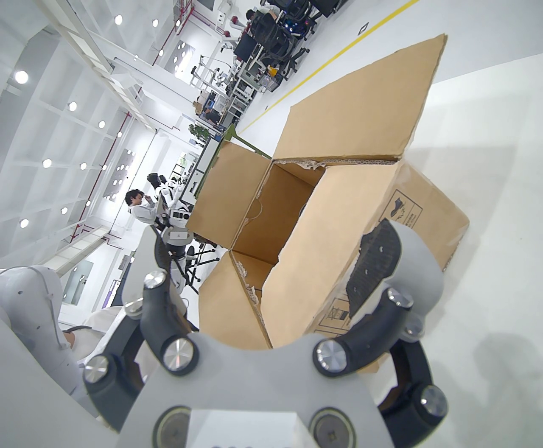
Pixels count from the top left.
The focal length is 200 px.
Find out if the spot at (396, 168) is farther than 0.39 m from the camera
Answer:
No
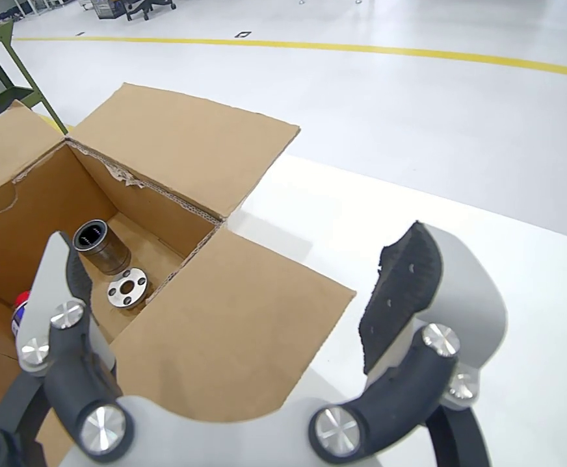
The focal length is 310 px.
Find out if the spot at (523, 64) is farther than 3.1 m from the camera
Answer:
No
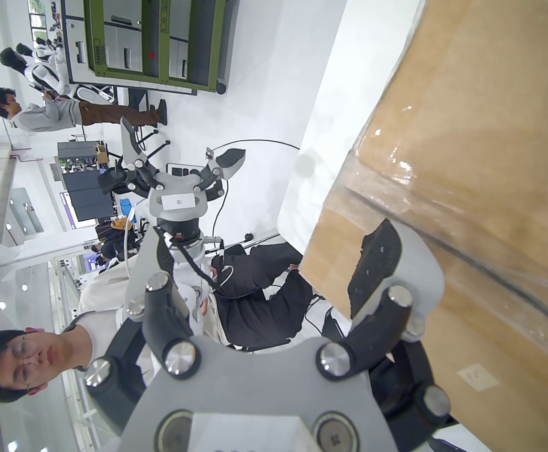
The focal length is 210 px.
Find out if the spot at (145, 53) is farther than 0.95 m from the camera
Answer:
Yes
